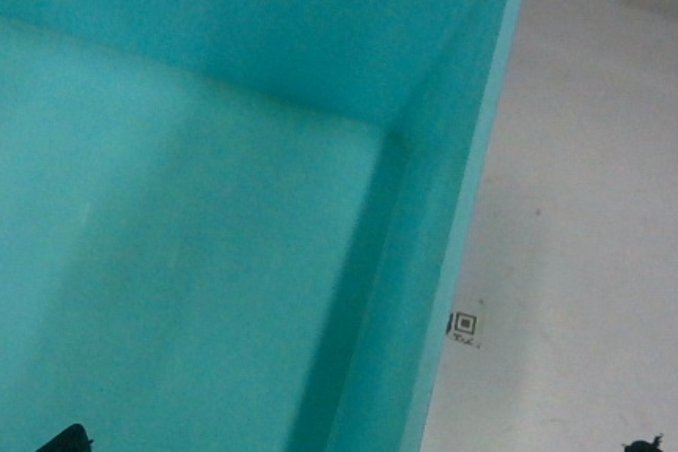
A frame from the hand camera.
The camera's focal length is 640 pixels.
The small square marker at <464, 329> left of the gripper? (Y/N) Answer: N
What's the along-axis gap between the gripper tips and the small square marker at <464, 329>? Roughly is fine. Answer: 0.14 m
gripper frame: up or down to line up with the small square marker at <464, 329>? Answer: down
